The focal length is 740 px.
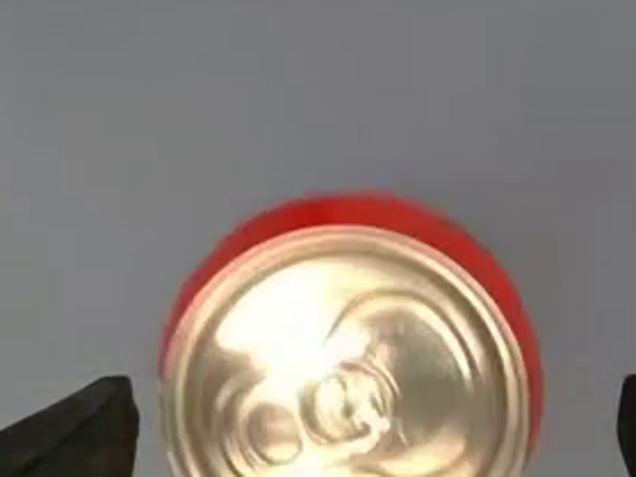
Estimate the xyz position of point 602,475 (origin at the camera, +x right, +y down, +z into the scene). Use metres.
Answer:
(0.094, 0.078, 0.238)

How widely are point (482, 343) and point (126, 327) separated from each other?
0.157 meters

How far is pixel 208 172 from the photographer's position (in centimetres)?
24.7

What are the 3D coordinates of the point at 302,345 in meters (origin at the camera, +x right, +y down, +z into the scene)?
(-0.003, 0.018, 0.119)

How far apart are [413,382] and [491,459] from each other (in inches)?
0.68

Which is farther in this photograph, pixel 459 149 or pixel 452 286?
pixel 459 149

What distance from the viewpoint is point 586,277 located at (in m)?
0.243

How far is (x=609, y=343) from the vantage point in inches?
9.50

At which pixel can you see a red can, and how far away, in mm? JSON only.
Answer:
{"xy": [349, 391], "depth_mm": 119}

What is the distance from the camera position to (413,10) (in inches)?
9.53

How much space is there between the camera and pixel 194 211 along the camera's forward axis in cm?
24.8

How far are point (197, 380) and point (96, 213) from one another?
14.6 cm

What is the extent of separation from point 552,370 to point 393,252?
0.144 meters

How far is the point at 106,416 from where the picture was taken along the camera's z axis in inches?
3.58

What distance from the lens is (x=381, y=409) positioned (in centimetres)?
11.9

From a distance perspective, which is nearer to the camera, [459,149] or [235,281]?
[235,281]

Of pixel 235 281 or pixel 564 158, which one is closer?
pixel 235 281

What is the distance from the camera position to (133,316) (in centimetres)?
24.8
